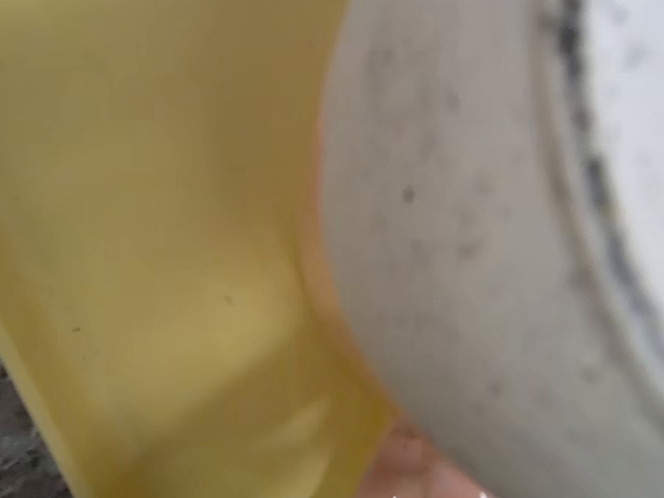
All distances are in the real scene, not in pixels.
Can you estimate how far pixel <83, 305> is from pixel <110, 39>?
0.06 m
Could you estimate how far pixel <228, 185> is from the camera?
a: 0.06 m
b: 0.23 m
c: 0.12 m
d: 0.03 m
c
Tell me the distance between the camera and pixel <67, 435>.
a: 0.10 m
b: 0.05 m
a
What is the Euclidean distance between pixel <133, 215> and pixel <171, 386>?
0.04 m
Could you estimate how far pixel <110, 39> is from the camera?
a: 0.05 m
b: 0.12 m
b
